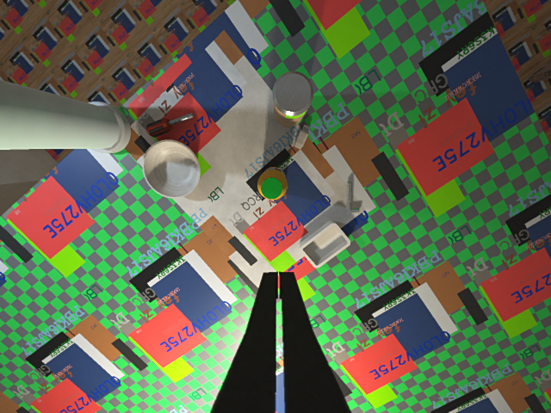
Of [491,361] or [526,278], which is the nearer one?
[526,278]

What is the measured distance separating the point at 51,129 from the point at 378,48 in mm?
503

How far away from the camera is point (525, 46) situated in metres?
1.06

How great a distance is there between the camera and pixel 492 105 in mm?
409

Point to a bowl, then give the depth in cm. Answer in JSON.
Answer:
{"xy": [170, 169], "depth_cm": 43.9}

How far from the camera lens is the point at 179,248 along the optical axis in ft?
1.57

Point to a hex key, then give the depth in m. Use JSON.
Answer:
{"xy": [349, 200], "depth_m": 0.443}

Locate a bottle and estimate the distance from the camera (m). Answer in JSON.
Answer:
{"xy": [272, 184], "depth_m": 0.315}

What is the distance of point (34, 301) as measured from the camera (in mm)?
515

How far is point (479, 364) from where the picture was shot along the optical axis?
0.54 m

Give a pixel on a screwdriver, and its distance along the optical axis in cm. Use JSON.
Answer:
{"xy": [164, 125], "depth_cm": 40.2}

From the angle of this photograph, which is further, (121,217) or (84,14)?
(84,14)

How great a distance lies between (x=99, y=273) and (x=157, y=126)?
1.160ft

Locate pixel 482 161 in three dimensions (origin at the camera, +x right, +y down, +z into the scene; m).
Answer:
(0.397, -0.087, 0.431)

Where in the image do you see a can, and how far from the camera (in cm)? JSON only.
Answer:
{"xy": [292, 98], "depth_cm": 28.7}

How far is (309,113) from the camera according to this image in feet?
1.36

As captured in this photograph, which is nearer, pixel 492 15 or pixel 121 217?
pixel 121 217

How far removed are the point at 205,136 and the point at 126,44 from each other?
3.568ft

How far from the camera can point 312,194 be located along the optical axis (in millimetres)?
450

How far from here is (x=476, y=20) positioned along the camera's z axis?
1.245ft

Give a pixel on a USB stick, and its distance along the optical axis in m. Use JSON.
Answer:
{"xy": [301, 137], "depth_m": 0.416}

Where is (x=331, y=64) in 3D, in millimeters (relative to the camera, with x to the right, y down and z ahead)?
(100, -251, 398)

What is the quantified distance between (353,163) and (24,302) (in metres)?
0.79
